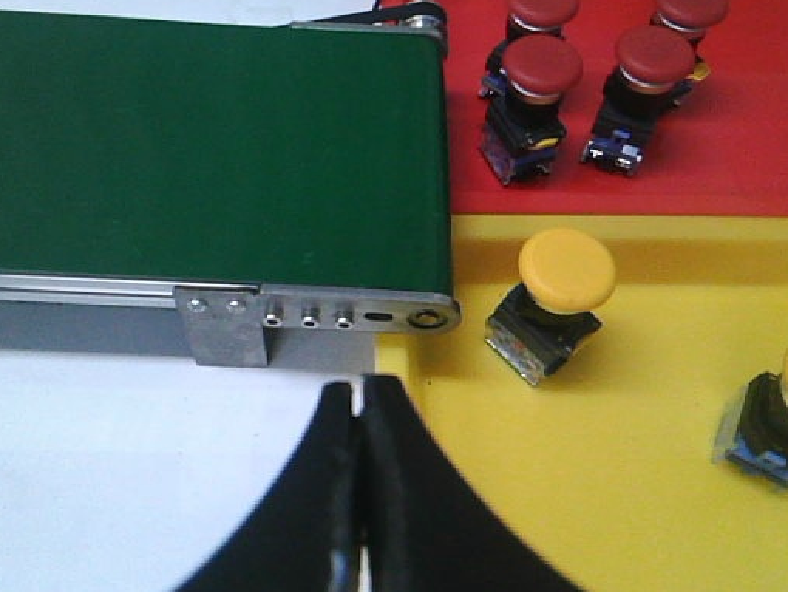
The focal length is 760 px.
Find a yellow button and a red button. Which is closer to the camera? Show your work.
Yellow button: at (567, 271), depth ≈ 29.5 cm
Red button: at (543, 0), depth ≈ 38.8 cm
Compare the depths: 29.5 < 38.8
Closer: yellow button
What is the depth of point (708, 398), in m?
0.349
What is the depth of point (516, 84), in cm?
36.2
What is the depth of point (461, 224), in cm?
36.6
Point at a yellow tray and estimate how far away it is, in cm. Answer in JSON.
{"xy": [592, 461], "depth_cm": 33.0}
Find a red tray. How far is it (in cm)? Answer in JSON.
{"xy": [759, 144], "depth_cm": 43.9}
